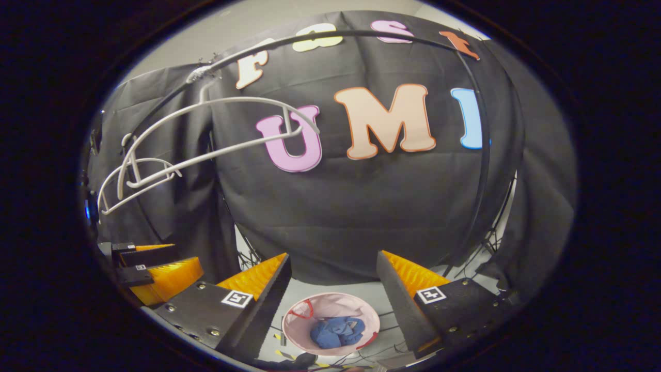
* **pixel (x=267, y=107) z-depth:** 59 centimetres
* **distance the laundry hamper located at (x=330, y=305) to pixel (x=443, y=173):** 80 centimetres
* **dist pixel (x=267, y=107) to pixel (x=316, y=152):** 33 centimetres
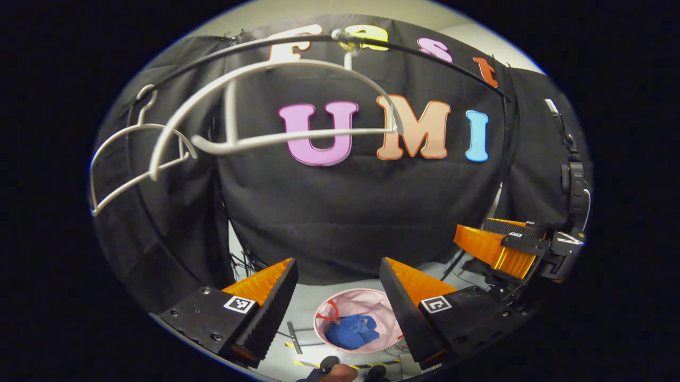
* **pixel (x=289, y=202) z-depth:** 70 centimetres
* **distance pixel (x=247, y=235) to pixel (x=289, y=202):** 35 centimetres
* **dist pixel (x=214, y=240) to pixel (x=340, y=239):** 61 centimetres
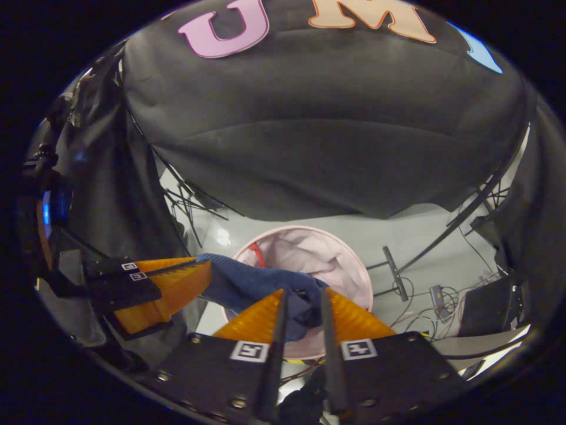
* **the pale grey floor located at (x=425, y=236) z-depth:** 82 centimetres
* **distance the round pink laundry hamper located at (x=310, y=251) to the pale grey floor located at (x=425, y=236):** 76 centimetres
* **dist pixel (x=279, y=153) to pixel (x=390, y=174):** 40 centimetres
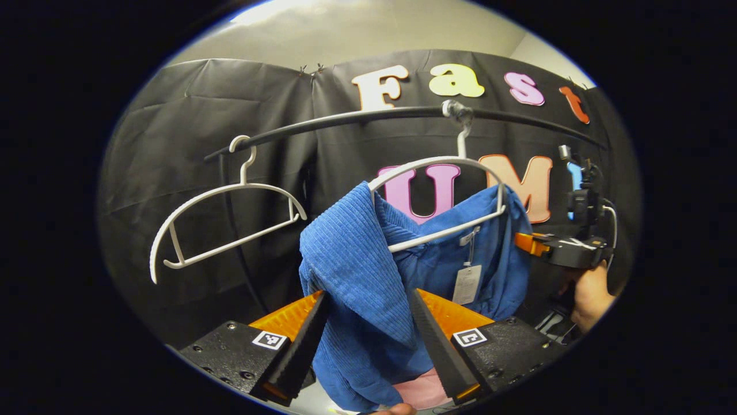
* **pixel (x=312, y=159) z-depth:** 75 centimetres
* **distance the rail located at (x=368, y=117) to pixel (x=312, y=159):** 61 centimetres
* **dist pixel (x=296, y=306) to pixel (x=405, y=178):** 60 centimetres
